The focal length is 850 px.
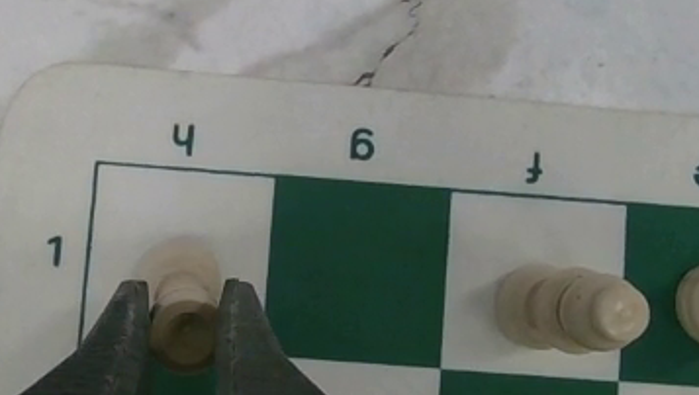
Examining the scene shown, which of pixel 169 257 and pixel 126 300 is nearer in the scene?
pixel 126 300

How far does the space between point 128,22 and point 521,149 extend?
0.09 m

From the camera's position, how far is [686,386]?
186 mm

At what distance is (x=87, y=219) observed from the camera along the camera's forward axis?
171 mm

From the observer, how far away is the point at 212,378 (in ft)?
0.56

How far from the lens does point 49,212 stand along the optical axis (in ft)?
0.56

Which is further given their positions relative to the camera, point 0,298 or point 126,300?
point 0,298

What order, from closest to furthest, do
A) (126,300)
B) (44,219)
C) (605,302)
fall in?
(126,300), (605,302), (44,219)

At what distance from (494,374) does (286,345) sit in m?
0.04

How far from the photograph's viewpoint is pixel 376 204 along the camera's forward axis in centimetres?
18.0

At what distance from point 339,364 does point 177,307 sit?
45 millimetres

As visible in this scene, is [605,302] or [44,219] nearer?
[605,302]

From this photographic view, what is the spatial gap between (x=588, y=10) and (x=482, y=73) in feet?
0.09

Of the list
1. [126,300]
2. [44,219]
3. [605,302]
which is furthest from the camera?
[44,219]

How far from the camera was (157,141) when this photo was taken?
0.573 ft

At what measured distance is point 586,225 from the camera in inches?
7.32

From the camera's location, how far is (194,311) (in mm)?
143

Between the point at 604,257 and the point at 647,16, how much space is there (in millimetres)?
54

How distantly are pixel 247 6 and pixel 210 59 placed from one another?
0.01 metres

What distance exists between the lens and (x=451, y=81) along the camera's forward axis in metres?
0.19

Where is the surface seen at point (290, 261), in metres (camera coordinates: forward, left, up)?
(0.176, 0.013, -0.013)

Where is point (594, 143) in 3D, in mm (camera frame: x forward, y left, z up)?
(188, -51, 11)

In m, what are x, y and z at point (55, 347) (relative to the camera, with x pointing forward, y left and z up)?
(0.167, 0.060, -0.031)
